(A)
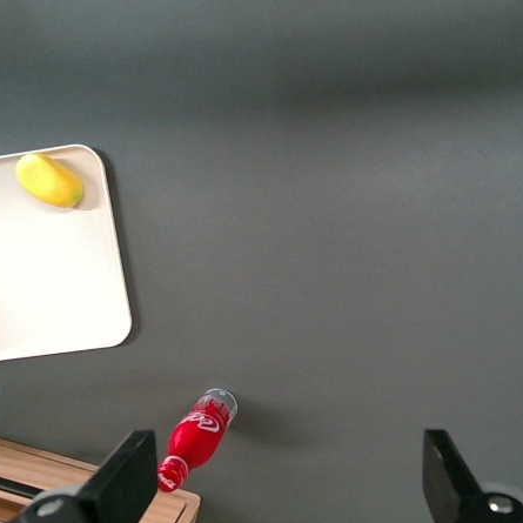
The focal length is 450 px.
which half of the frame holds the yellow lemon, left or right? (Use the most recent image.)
left

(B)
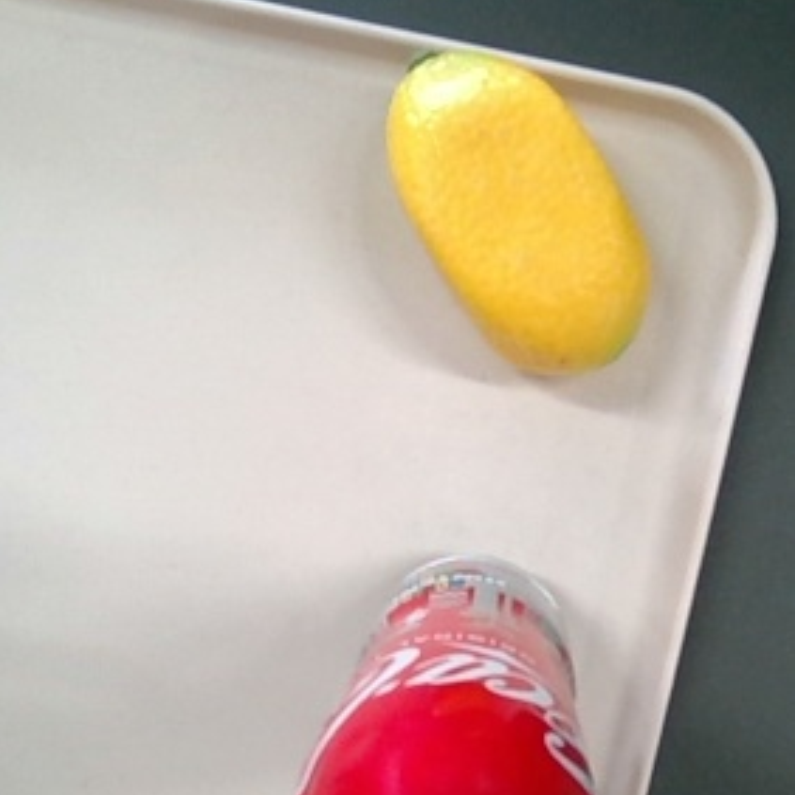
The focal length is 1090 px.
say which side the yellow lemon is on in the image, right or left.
right

